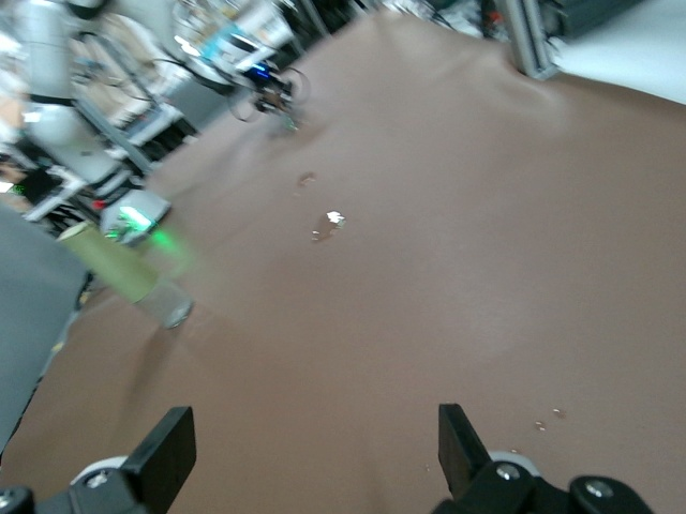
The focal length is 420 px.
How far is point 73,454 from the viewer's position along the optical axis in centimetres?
65.7

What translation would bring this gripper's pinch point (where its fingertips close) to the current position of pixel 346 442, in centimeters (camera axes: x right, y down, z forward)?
(1.2, 12.8, 25.7)

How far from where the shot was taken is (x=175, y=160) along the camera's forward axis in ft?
5.581

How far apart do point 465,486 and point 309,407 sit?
386 millimetres

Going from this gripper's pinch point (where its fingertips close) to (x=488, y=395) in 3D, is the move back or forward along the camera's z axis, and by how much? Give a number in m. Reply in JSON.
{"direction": "forward", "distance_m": 0.214}

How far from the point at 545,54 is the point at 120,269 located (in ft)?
2.548

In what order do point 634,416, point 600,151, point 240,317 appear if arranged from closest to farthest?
point 634,416 → point 600,151 → point 240,317

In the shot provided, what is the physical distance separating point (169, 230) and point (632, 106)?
3.482 ft

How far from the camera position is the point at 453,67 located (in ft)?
2.909

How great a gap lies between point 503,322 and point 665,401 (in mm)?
144

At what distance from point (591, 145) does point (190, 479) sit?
25.37 inches

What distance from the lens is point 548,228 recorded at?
0.467m

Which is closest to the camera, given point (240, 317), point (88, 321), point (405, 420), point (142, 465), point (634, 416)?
point (142, 465)

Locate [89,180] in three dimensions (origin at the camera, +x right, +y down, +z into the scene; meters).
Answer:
(-0.694, -0.213, 1.115)

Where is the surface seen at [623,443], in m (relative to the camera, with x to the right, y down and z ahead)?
(0.203, 0.135, 0.300)

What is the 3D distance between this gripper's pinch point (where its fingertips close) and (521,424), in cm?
25.4

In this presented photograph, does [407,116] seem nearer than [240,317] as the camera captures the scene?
No

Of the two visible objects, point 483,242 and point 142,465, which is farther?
point 483,242

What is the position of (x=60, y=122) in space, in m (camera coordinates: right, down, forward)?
(-0.701, -0.335, 1.010)

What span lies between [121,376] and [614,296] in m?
0.768

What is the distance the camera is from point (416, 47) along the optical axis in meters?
1.091

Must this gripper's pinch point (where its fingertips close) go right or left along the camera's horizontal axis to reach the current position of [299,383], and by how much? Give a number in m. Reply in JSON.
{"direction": "left", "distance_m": 0.046}

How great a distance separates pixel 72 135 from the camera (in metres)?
1.038

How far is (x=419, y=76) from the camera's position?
0.954 meters

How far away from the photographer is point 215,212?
1.054m

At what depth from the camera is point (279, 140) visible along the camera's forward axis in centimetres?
116.6
